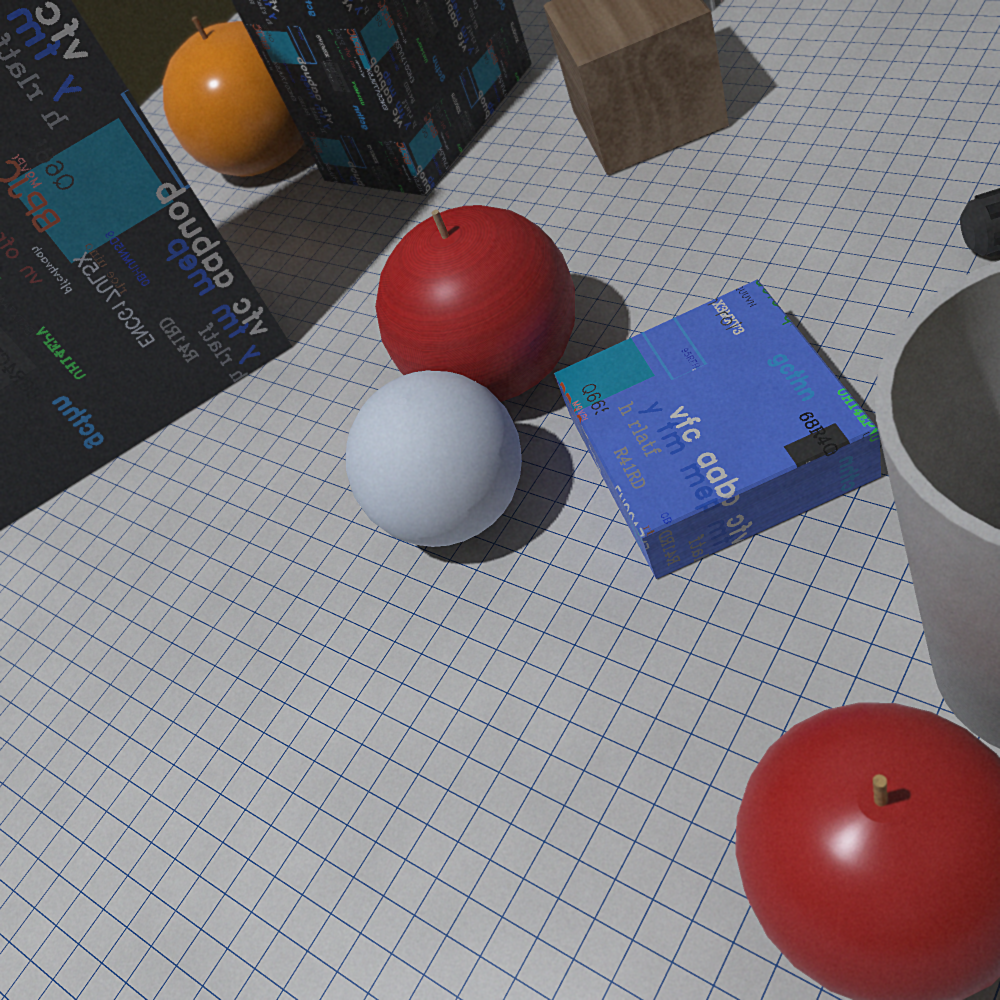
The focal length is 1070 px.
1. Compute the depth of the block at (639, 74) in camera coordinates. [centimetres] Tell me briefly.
Close to 42.0 cm.
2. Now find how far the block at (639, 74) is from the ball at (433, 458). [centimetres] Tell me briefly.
20.0 cm or so.
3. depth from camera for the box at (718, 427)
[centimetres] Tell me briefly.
Looks like 32.5 cm.
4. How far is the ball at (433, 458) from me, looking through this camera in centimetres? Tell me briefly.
Somewhere near 31.8 cm.
